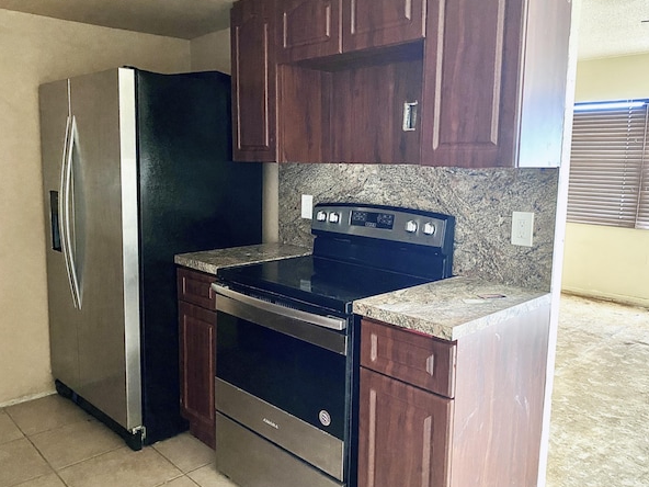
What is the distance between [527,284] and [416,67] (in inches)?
38.7

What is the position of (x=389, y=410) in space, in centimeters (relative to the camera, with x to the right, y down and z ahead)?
(21, 53, 179)

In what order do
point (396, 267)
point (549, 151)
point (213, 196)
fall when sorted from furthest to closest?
point (213, 196) > point (396, 267) > point (549, 151)

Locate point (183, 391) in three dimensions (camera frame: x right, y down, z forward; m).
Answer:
(-0.68, 0.72, 2.75)

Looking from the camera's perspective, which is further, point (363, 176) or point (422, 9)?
point (363, 176)

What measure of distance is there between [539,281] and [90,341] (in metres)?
2.15

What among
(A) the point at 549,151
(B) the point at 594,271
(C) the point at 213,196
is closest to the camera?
(A) the point at 549,151

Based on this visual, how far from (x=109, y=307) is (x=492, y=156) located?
1.86 m

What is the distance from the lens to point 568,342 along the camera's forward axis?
14.6 feet

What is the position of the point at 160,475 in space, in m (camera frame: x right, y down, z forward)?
(-0.72, 1.02, 2.49)

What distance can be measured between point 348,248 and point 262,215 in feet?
2.40

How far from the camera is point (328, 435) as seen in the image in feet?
6.43

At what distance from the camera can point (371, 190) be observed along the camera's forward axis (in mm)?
2617

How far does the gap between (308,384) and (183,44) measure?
8.15 feet

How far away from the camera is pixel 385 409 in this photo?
1.80 meters

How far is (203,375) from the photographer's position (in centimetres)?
261

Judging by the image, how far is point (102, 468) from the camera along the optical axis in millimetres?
2541

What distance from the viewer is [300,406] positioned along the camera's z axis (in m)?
2.06

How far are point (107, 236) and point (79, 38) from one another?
1.32 metres

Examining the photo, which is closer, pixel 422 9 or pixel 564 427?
pixel 422 9

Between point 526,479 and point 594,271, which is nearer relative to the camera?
point 526,479

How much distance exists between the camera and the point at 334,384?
1.91 m

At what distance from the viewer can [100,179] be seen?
2.62m
